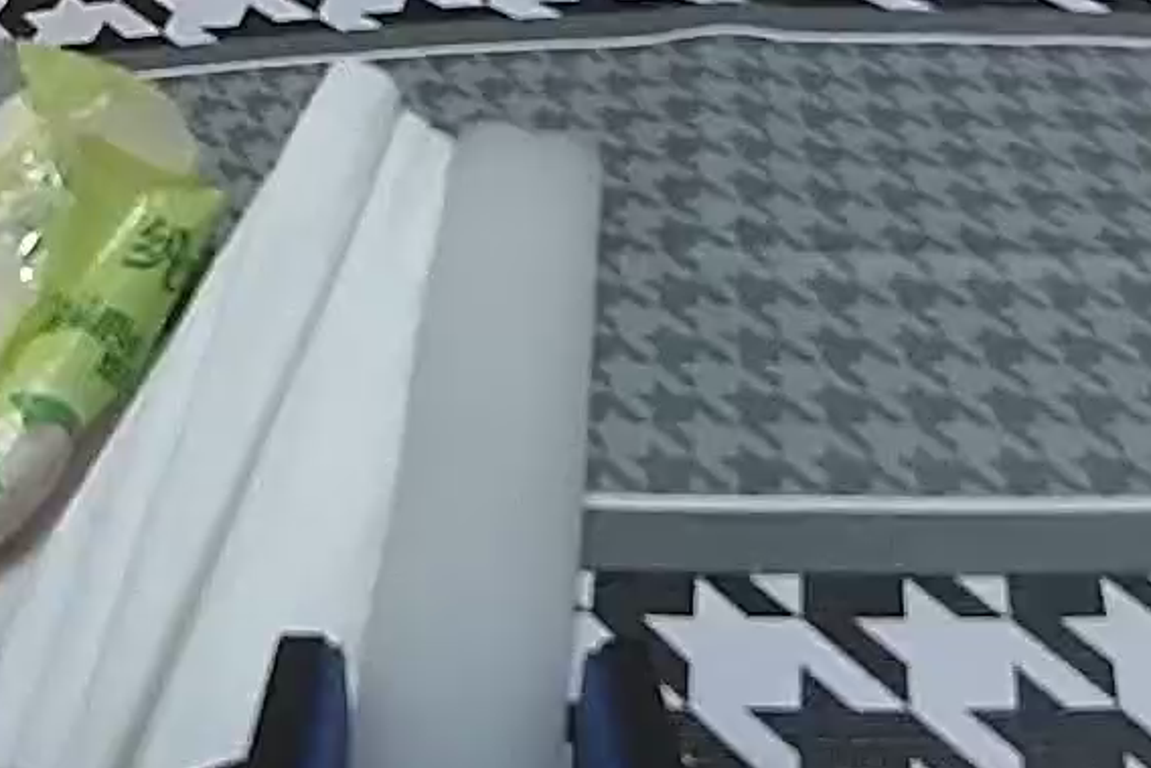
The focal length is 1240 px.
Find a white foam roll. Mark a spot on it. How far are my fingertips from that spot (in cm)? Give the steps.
Where the fingertips would meet: at (470, 696), depth: about 12.9 cm
White foam roll: at (463, 661), depth: about 12.6 cm
Forward = object depth - fingertip depth = 12.6 - 12.9 = -0.3 cm
Right of the fingertips: about -0.1 cm
Down from the fingertips: about -0.5 cm
Straight-line distance = sqrt(forward^2 + right^2 + down^2) = sqrt((-0.3)^2 + (-0.1)^2 + (-0.5)^2) = 0.6 cm
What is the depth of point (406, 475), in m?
0.140
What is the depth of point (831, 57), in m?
0.208
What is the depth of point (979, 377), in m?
0.154
